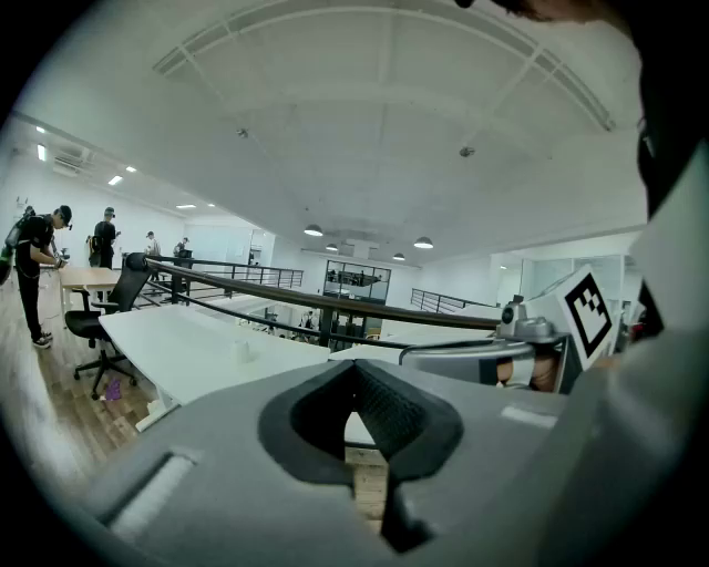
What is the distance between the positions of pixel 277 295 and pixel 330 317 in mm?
356

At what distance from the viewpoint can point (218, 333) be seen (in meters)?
0.726

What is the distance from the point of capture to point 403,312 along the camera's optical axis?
0.957 m

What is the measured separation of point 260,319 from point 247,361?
480 mm

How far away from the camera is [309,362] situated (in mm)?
693

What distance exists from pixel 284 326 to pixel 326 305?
340 millimetres

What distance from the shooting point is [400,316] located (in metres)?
0.950

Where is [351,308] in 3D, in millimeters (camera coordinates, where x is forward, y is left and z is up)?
(962, 16, -161)

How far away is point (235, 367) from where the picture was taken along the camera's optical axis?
526mm

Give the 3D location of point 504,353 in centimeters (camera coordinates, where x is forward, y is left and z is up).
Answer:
(9.1, -10.8, -5.3)

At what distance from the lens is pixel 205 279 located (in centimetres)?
99.9

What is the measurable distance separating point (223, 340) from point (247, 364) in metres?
0.256

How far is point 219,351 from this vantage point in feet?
1.911

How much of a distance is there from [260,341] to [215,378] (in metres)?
0.358

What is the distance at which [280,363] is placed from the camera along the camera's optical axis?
0.637m

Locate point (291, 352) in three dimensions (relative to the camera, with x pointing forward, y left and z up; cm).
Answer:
(75.2, 30.5, -35.2)

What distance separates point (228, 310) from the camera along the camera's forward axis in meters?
1.028
